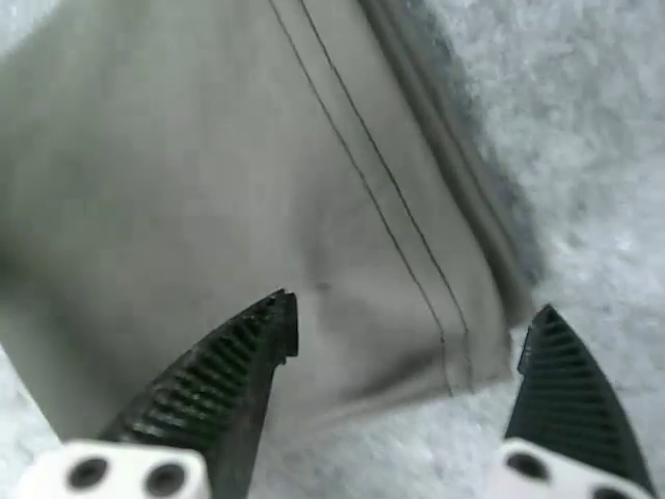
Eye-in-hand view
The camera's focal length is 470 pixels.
Operator: depth from camera for point (x=430, y=304)
[cm] No need to be exact. Say it as you would aloud.
Robot: Fourteen centimetres.
Operator: depth from camera for point (x=530, y=133)
[cm] No need to be exact. Say it as you would aloud.
Robot: Thirteen centimetres.
Operator: depth from camera for point (x=280, y=56)
[cm] No need to be exact. Say it as you would aloud.
Robot: Fourteen centimetres.
Operator: depth from camera for point (x=369, y=29)
[cm] No need to be exact. Say it as you would aloud.
Robot: Thirteen centimetres.
Operator: depth from camera for point (x=348, y=252)
[cm] No need to be exact. Say it as you would aloud.
Robot: Fifteen centimetres.
Operator: depth from camera for point (x=229, y=98)
[cm] No need to be exact. Say it as you would aloud.
Robot: Fifteen centimetres.
Operator: What's the spatial distance between point (x=224, y=200) and point (x=348, y=252) (cm)? No need to be exact. Say it as you would aloud.
Robot: Four centimetres.
